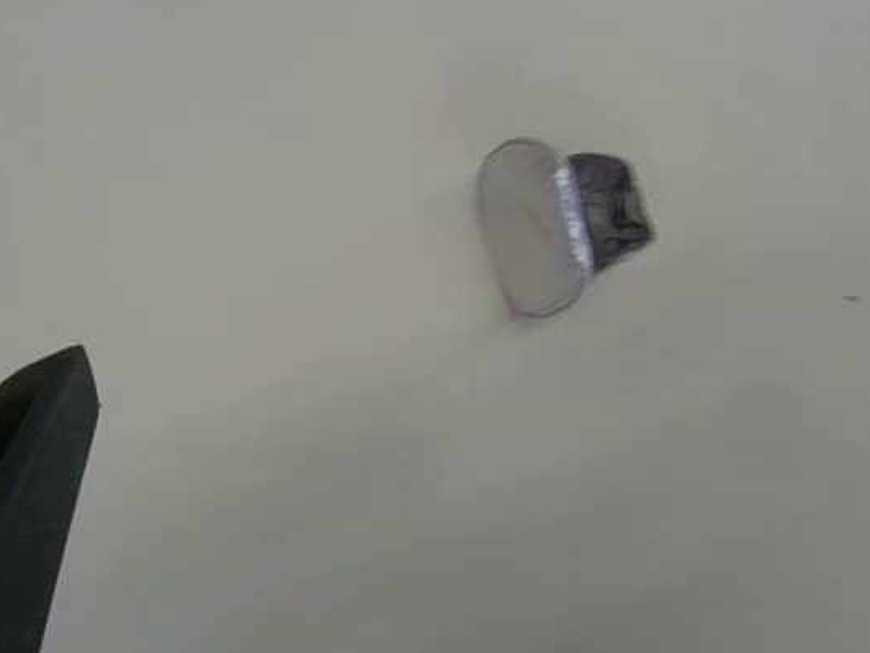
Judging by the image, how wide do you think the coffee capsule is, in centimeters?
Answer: ~3.4cm
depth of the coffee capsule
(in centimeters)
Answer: ~21.1cm
